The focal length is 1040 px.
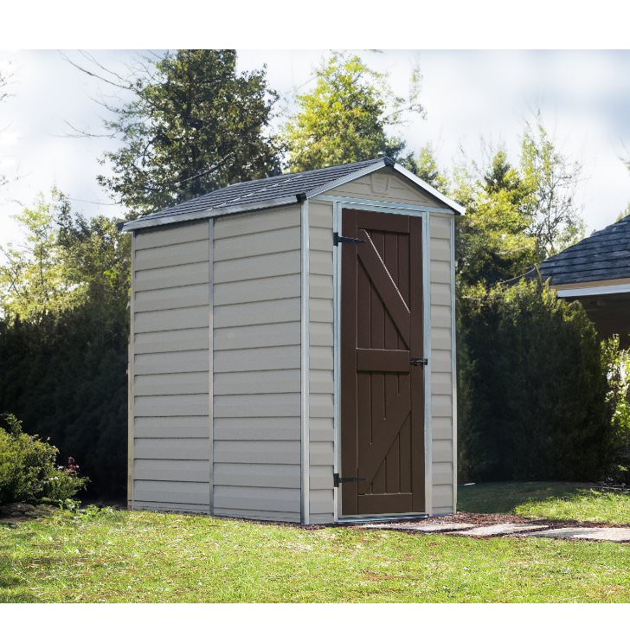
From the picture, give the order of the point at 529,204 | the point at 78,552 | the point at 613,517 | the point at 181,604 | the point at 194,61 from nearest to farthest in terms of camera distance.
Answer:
the point at 181,604 < the point at 78,552 < the point at 613,517 < the point at 194,61 < the point at 529,204

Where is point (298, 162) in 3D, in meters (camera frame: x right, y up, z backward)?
(-0.41, 3.75, -25.70)

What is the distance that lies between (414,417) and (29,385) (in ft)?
18.6

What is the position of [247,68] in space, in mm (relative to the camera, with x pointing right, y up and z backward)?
(-1557, 5644, -24005)

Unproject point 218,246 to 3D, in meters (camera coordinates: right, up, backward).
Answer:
(-0.86, 0.61, -9.33)

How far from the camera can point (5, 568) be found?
6.17m

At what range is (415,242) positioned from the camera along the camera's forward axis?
9.27 metres

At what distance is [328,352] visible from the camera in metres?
8.59

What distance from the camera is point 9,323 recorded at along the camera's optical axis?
13419mm

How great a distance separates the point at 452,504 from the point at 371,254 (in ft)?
7.69

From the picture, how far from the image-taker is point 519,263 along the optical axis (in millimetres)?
29670

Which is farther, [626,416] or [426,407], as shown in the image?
[626,416]

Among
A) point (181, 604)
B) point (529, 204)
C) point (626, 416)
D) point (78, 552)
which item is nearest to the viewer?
point (181, 604)

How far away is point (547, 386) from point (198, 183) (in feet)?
40.9

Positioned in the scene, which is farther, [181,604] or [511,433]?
[511,433]

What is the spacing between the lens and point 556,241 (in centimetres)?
3160

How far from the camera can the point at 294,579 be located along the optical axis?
578 centimetres

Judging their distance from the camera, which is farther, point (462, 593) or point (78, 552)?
point (78, 552)

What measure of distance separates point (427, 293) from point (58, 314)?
19.2 ft

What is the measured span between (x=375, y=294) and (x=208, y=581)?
12.5 feet

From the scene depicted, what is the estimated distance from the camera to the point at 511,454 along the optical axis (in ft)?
41.1

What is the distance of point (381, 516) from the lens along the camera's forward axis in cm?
881

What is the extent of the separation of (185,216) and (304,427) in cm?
240
